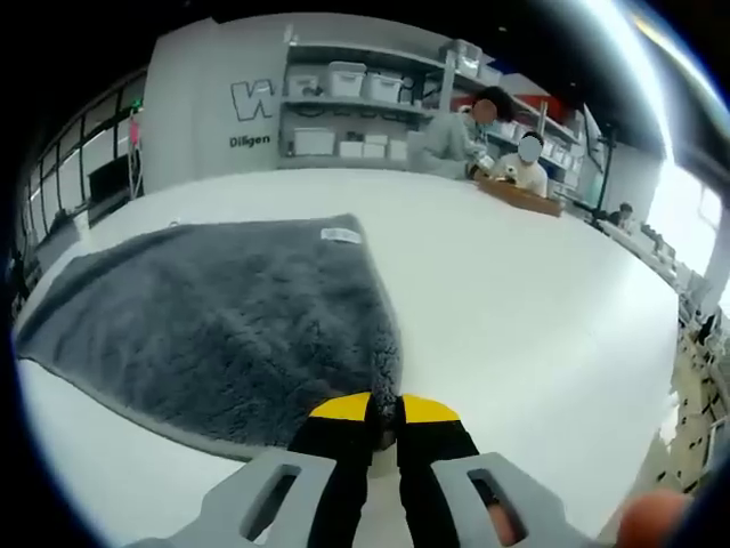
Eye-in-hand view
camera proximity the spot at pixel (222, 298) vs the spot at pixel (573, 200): spot at pixel (222, 298)
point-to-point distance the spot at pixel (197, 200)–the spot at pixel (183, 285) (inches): 19.3
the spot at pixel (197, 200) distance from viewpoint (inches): 19.3
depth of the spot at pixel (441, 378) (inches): 6.0
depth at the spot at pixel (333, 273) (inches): 8.7
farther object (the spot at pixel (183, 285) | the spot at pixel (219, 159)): spot at pixel (219, 159)
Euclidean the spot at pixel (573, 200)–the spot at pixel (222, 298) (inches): 78.9
